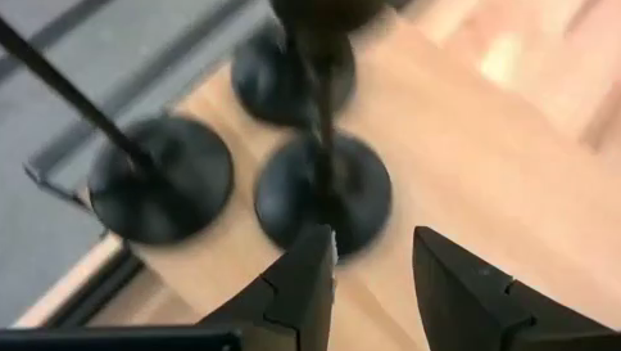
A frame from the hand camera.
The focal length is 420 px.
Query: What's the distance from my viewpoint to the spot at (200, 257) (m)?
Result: 0.271 meters
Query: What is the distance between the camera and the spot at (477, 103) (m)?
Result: 0.336 meters
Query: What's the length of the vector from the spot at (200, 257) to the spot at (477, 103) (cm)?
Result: 24.6 centimeters
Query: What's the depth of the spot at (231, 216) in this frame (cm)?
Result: 28.1 centimeters
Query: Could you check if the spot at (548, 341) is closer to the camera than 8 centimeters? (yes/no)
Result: Yes
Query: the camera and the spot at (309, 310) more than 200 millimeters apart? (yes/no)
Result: No
